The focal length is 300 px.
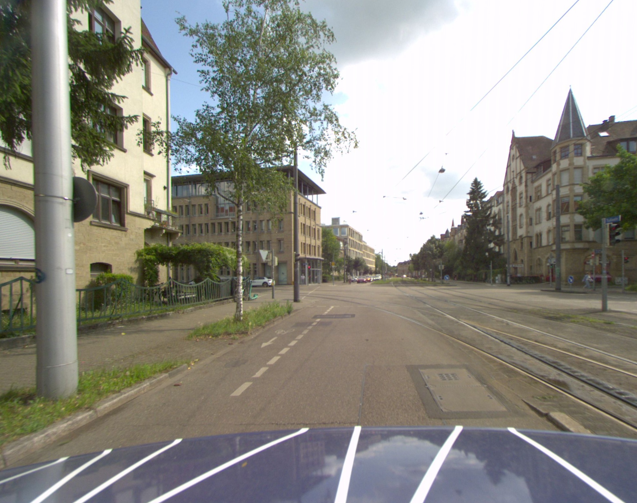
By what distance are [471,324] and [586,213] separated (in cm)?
2546

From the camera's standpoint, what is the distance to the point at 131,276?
1533cm

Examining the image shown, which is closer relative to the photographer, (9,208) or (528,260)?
(9,208)

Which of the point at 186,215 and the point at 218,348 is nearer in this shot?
the point at 218,348

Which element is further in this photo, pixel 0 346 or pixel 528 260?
pixel 528 260

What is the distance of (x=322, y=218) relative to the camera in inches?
2384

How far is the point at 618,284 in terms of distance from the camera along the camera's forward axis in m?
31.2

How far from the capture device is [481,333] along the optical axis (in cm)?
846

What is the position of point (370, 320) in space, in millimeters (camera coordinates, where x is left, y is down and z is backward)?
(-2203, 2881, -12083)

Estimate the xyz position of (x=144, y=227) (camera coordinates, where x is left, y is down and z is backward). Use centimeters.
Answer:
(844, -110, -1636)

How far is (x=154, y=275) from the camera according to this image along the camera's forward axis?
15948 mm

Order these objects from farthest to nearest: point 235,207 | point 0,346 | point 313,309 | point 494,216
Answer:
point 494,216
point 313,309
point 235,207
point 0,346

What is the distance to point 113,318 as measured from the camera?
9.29 metres

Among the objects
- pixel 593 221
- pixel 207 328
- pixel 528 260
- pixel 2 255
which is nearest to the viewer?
pixel 207 328

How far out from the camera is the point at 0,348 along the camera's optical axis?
6.74 m

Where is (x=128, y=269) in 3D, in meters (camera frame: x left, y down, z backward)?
(8.63, 0.94, -15.16)

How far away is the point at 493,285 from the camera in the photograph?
3936cm

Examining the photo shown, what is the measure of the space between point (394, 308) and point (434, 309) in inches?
84.8

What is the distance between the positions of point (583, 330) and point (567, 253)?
3431cm

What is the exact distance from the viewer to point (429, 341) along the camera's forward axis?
776cm

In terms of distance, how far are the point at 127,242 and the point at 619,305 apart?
85.9 feet

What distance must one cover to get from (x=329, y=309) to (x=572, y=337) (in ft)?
32.0

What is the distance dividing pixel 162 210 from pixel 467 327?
19392mm
